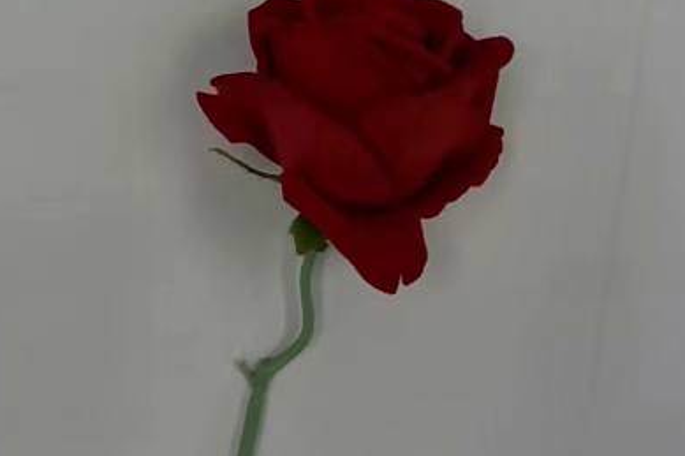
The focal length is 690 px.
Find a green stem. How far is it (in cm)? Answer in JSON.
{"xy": [259, 382], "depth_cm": 26.5}
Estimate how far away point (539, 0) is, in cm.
23.8
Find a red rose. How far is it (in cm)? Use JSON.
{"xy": [365, 113], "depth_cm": 19.7}
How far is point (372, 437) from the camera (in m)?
0.272
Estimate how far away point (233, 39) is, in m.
0.237
